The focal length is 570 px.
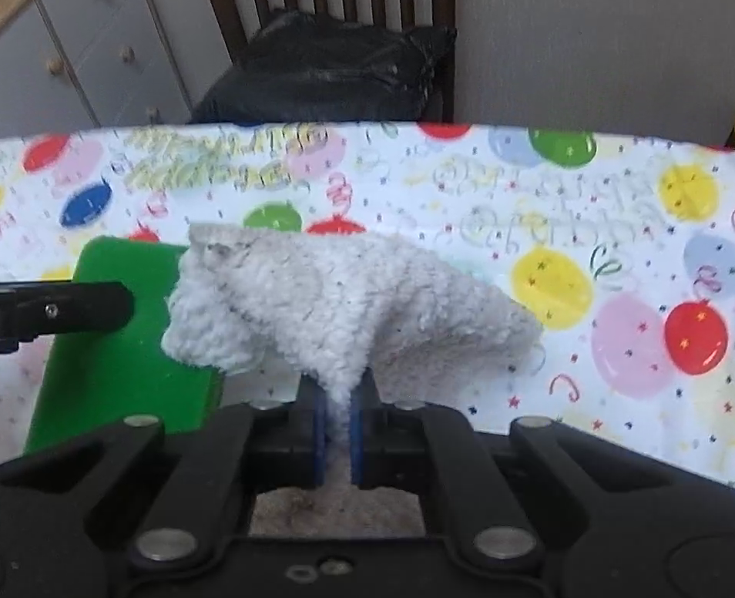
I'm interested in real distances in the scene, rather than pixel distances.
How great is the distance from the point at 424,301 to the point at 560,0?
96.8 cm

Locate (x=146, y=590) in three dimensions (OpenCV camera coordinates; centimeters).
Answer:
(-2.2, 3.0, 5.0)

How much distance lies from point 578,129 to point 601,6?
293mm

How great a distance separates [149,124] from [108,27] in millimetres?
213

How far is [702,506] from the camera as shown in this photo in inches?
2.43

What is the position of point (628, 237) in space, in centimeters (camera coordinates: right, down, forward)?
(14.6, -3.1, 29.5)

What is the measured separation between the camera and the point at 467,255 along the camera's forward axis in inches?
11.90

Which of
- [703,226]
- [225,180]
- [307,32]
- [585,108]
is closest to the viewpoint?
[703,226]

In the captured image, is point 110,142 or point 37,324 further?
point 110,142

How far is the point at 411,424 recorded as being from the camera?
0.101 meters

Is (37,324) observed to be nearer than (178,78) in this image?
Yes

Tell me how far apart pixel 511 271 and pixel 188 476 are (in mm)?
244

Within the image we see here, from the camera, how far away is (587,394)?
9.84 inches

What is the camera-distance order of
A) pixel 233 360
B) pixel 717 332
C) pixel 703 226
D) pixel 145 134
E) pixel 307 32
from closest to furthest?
pixel 233 360, pixel 717 332, pixel 703 226, pixel 145 134, pixel 307 32

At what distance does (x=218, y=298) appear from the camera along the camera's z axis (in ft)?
0.498

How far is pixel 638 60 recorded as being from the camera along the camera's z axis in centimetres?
96.5

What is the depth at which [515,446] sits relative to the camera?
0.297 feet

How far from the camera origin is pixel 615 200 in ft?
1.022

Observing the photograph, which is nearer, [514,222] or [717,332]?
[717,332]

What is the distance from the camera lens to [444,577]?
0.183ft

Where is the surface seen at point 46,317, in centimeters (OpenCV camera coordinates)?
(-10.3, 0.8, 16.4)

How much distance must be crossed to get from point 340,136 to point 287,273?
0.246 meters

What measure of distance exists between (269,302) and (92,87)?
2.735 feet
